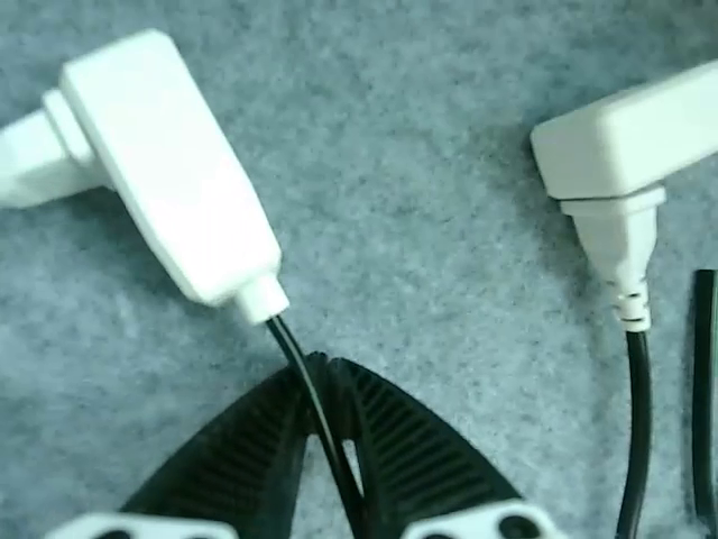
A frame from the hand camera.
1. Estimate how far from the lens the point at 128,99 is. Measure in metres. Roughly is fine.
Close to 0.10 m.
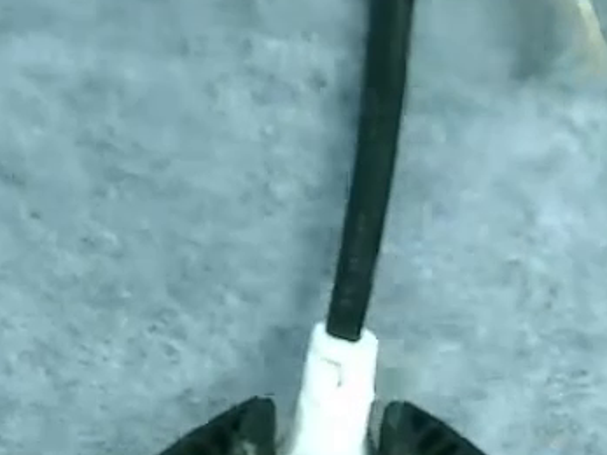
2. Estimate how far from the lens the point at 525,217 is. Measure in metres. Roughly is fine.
Close to 0.12 m.
